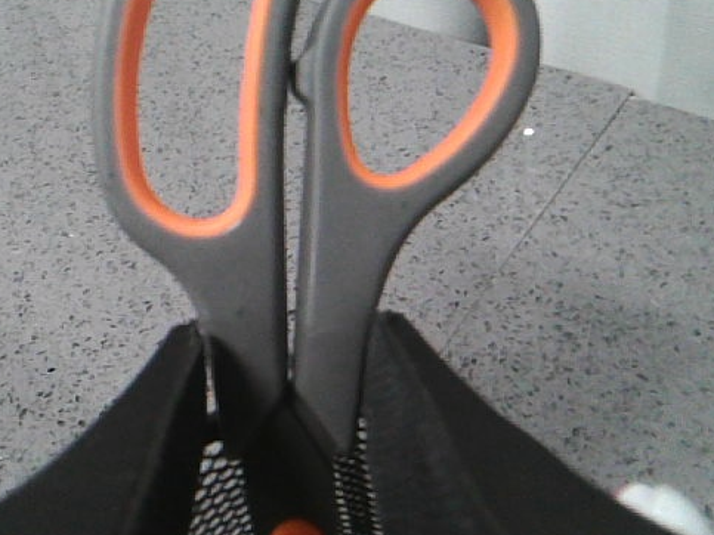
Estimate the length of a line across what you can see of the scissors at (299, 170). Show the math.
True size ≈ 5.1 cm
Edge pixels: (98, 69), (412, 228)
Size in the image = √((412 − 98)² + (228 − 69)²) = 352 px
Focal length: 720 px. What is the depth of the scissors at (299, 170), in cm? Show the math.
Depth = focal length × true size ÷ size in the image = 720 × 5.1 ÷ 352 = 10.4 cm
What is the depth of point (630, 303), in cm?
25.1
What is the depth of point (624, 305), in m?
0.251
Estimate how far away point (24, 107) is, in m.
0.380
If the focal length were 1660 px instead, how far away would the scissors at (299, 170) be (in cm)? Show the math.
Depth = focal length × true size ÷ size in the image = 1660 × 5.1 ÷ 352 = 24.1 cm
